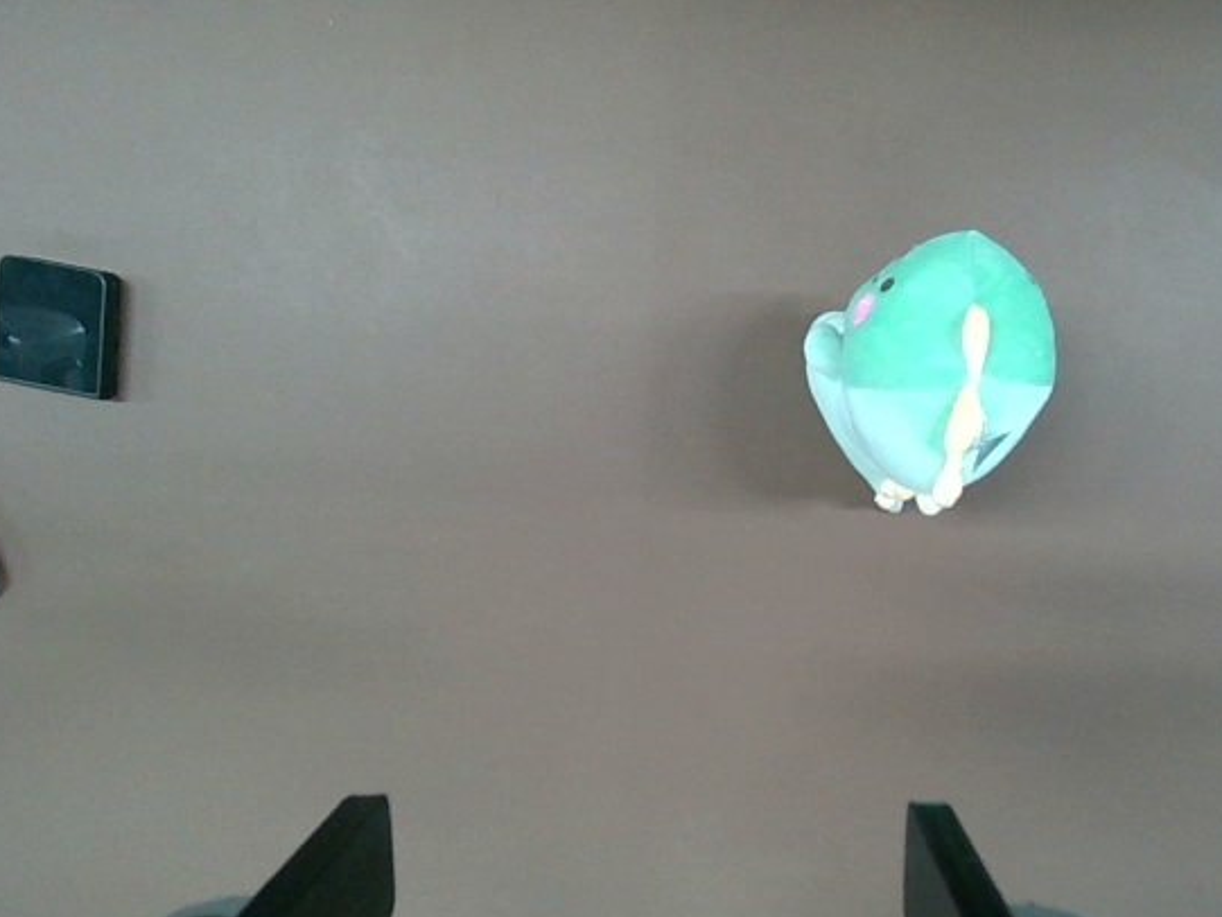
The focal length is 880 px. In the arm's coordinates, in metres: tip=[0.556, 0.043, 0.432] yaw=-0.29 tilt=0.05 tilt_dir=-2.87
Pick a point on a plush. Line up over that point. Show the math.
Plush: pixel (931, 376)
Spot straight below the gripper: (718, 502)
Error right in the picture ≈ 0.102 m
Error up in the picture ≈ 0.084 m
Picture right, in the arm's axes = (cos(yaw), sin(yaw)) = (cos(-0.29), sin(-0.29)) = (0.958, -0.286)
Picture up, in the arm's axes = (-sin(yaw), cos(yaw)) = (0.286, 0.958)
Move = error right × picture right + error up × picture up = 0.102 × (0.958, -0.286) + 0.084 × (0.286, 0.958) = (0.122, 0.051) m
Target = tip + move = (0.556, 0.043) + (0.122, 0.051) = (0.678, 0.094) m
Length of the move = √(0.122² + 0.051²) = 0.132 m
Lined up to begin with (within 0.02 m)? 0.132 ≥ 0.02, so no
